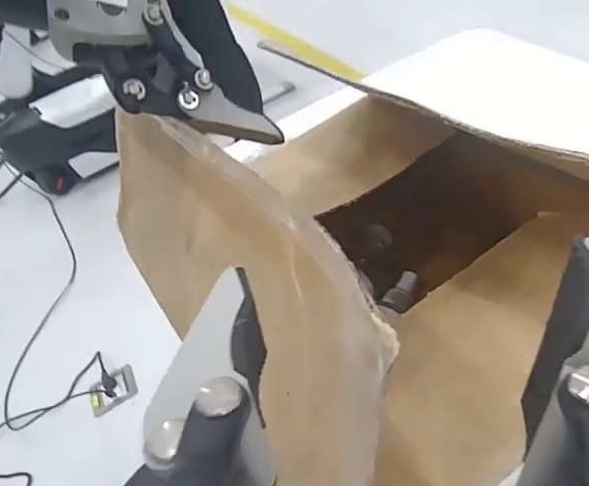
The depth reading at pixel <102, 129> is 220 cm.
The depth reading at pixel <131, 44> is 25 cm.
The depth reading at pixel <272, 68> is 261 cm.
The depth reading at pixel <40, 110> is 217 cm.
